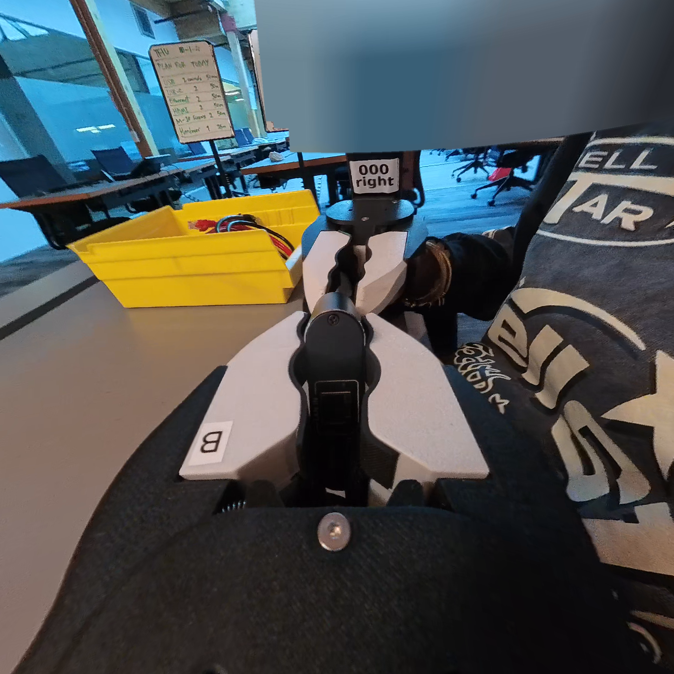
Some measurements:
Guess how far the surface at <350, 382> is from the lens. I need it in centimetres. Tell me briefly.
10.4 centimeters, roughly.
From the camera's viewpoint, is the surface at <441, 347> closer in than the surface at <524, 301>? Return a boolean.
False
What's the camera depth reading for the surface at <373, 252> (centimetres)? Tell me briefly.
Somewhere near 18.8 centimeters.
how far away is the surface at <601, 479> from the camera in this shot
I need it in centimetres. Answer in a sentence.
I'd estimate 12.8 centimeters.
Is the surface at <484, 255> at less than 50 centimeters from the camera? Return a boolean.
True
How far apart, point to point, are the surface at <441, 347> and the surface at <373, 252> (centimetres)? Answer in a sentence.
It's about 15.5 centimeters.
